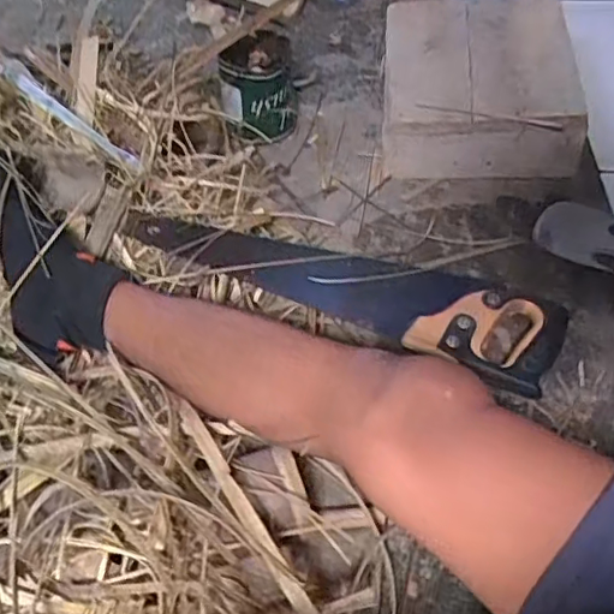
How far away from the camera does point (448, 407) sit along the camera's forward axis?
1.560 feet

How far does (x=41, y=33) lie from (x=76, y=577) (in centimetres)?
84.4

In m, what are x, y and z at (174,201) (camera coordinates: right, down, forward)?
(-0.145, -0.116, 0.754)

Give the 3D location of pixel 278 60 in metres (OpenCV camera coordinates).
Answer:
(-0.039, -0.331, 0.928)

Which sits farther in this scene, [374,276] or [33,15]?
[33,15]

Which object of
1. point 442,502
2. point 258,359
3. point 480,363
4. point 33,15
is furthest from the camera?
point 33,15

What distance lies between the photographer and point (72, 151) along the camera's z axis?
753 mm

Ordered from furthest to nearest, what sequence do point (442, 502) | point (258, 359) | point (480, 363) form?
point (480, 363) → point (258, 359) → point (442, 502)

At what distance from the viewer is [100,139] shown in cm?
74.6

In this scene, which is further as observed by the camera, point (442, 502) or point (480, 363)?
point (480, 363)

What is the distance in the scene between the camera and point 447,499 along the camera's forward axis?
46.2 cm

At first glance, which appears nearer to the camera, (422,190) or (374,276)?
(374,276)

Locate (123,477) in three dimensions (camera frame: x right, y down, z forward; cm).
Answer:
(-15.6, 14.5, 57.9)

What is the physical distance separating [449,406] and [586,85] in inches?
22.62

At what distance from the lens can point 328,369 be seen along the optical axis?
543 millimetres

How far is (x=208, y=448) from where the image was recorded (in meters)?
0.56

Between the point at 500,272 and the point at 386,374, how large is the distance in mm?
282

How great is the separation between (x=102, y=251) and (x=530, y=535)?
0.51 m

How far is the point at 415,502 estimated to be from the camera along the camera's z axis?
1.541ft

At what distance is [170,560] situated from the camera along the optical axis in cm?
51.8

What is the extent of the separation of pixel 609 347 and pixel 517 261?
12.7 cm

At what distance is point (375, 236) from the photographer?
80.9cm

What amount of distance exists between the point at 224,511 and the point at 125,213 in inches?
14.07
